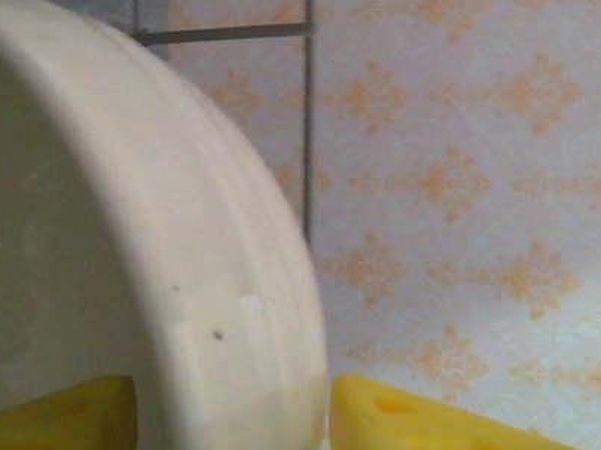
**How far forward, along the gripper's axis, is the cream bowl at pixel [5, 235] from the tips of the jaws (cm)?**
~6.1 cm

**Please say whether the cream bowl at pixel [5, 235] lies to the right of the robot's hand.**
no

